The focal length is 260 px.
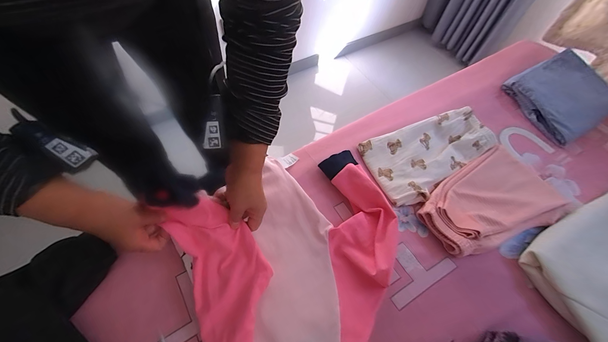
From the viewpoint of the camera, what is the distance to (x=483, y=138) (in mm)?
519

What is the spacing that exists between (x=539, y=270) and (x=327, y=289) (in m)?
0.337

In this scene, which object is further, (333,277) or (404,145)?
(404,145)

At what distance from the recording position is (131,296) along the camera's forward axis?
1.228ft

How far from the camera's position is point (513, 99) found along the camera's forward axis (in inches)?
24.16

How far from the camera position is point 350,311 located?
37.5 cm

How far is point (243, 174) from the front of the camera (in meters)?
0.354

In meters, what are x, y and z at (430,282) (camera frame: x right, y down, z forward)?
(0.204, 0.179, 0.412)

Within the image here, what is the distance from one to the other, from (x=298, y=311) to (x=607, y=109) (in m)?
0.844

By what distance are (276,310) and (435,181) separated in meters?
0.364

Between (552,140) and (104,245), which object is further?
(552,140)

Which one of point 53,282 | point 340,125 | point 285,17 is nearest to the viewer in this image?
point 285,17

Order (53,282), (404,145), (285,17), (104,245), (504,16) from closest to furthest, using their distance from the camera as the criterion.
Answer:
(285,17) < (53,282) < (104,245) < (404,145) < (504,16)

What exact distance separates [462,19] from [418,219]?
50.13 inches

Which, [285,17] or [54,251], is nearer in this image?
[285,17]

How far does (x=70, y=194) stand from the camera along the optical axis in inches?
10.98

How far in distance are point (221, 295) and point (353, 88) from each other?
60.09 inches

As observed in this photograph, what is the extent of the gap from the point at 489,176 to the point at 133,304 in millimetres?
645

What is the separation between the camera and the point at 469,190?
1.578ft

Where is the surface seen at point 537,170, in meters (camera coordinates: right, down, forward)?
(0.476, 0.000, 0.523)

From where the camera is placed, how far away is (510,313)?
382 mm

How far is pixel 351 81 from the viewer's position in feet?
5.190

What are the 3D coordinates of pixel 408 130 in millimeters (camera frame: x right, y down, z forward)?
(220, -86, 540)
